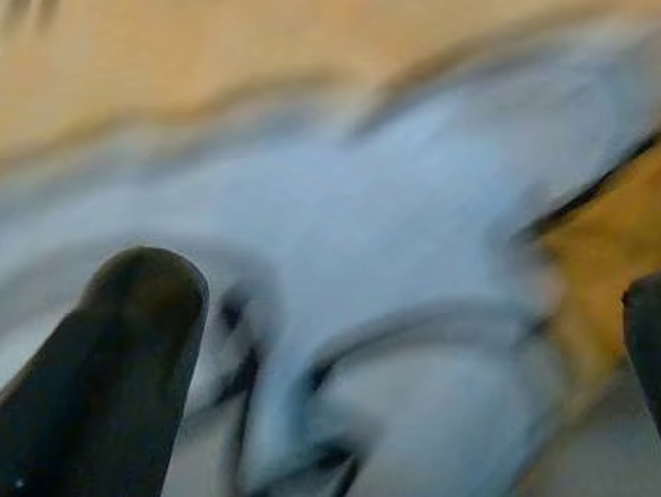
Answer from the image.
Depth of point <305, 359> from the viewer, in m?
approximately 0.177 meters
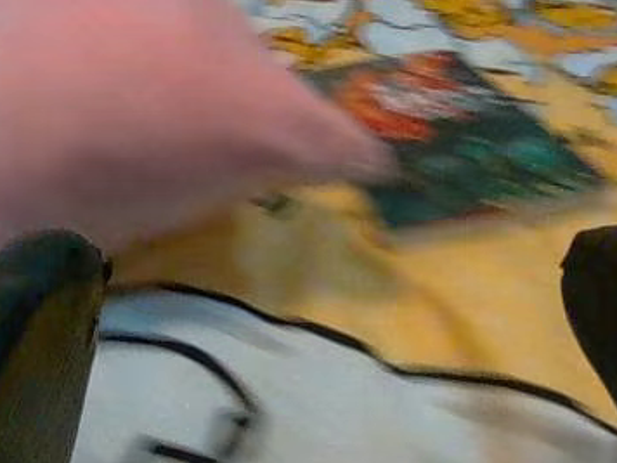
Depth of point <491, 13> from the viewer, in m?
approximately 0.819 meters
